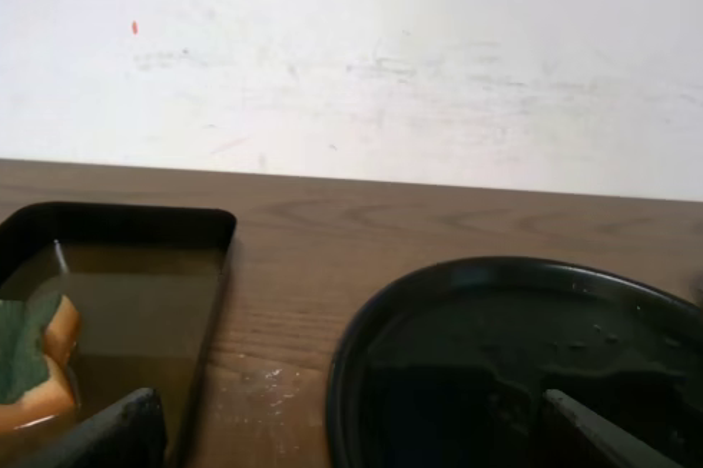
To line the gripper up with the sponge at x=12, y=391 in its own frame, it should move 19cm left and 11cm down.
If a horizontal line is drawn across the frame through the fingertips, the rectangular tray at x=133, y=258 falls above it.
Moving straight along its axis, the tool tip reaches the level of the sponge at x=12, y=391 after 12cm.
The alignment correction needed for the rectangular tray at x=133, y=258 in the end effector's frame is 19cm left and 12cm down.
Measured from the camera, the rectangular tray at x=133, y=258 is 41cm away.
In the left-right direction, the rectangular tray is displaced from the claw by 19cm left.
